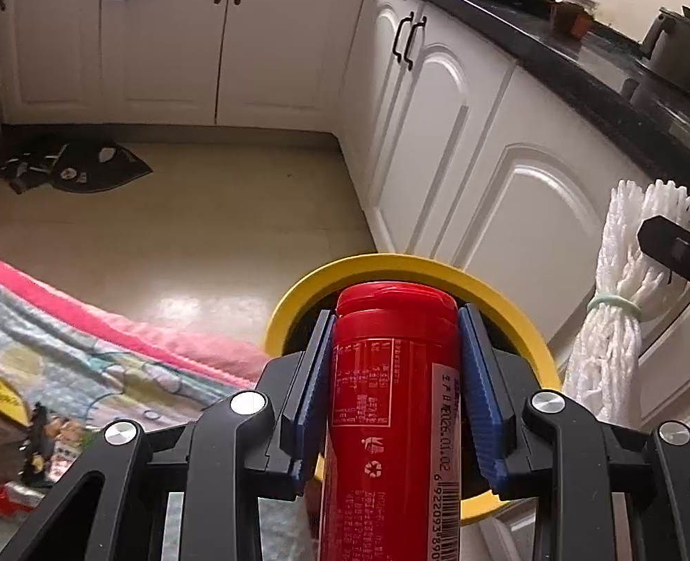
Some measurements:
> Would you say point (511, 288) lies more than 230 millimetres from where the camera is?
yes
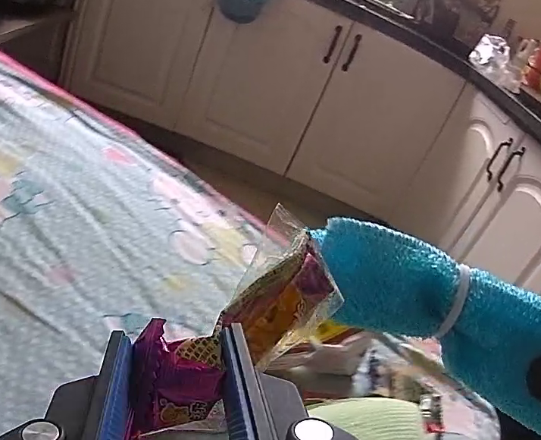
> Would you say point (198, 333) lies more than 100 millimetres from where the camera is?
yes
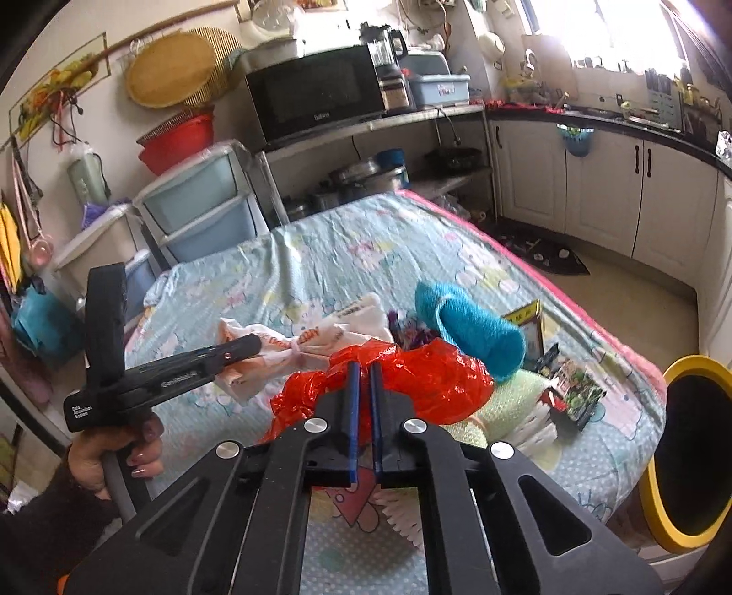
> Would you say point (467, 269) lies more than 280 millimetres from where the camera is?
yes
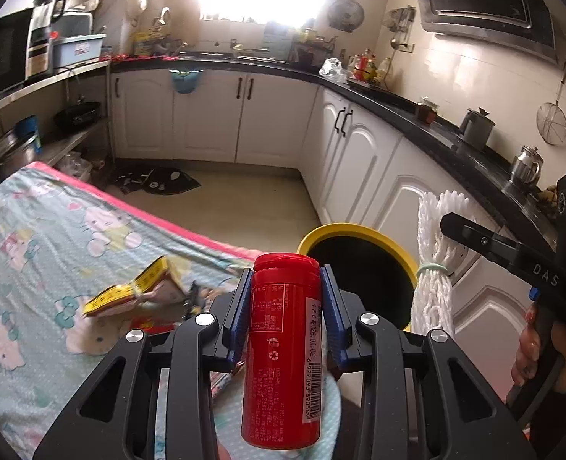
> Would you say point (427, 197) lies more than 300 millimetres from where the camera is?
no
